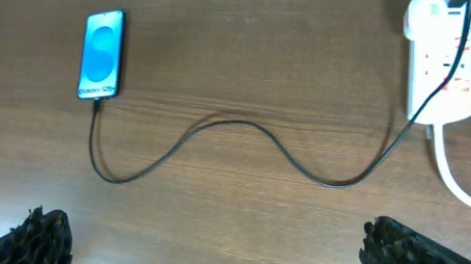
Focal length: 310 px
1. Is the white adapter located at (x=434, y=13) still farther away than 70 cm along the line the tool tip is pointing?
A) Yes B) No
B
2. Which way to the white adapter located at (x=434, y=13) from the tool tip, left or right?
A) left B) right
B
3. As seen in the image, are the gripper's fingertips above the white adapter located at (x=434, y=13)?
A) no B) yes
A
